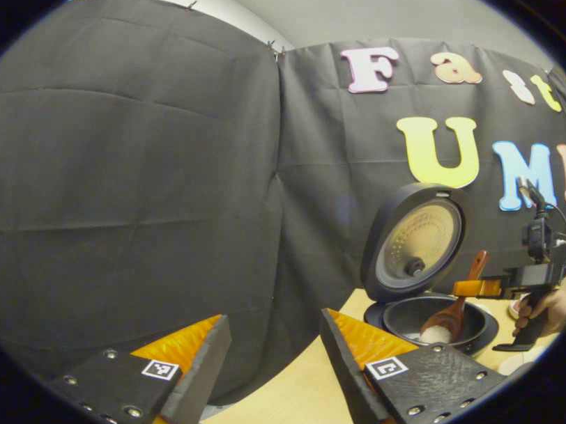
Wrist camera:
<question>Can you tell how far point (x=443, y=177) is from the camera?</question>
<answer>Around 68.9 cm</answer>
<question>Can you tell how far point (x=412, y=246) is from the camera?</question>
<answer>Around 38.5 cm</answer>
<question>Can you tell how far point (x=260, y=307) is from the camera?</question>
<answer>Around 87.2 cm</answer>
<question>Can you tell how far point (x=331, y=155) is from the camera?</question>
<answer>Around 90.6 cm</answer>
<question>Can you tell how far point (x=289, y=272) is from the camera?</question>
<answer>Around 100.8 cm</answer>
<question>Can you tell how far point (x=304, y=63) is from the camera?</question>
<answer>Around 98.4 cm</answer>
